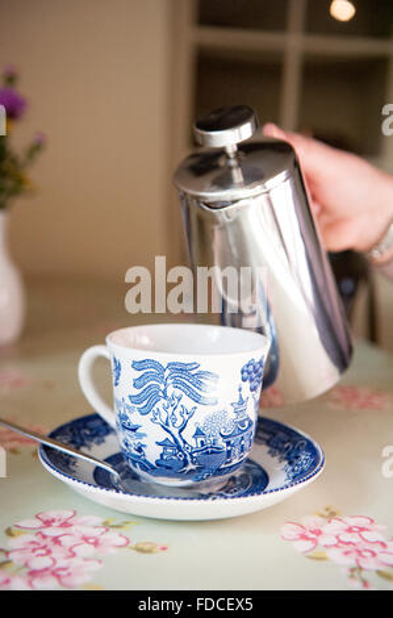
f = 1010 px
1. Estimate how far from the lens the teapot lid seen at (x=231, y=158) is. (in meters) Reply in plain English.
The distance between the lens and the teapot lid seen at (x=231, y=158) is 0.592m.
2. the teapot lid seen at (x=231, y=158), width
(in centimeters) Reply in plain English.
Measured across, the teapot lid seen at (x=231, y=158) comes to 7.0cm.
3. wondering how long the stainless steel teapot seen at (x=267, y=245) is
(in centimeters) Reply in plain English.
Taking its longest dimension, the stainless steel teapot seen at (x=267, y=245) measures about 18.0cm.
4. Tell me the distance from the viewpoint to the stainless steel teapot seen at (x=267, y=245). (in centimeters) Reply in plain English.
In this image, the depth of the stainless steel teapot seen at (x=267, y=245) is roughly 59.8cm.
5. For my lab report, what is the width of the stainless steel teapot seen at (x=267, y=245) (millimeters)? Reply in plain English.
The true width of the stainless steel teapot seen at (x=267, y=245) is 77mm.
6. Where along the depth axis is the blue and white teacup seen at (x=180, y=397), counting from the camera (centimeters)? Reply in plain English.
The depth of the blue and white teacup seen at (x=180, y=397) is 50.5cm.
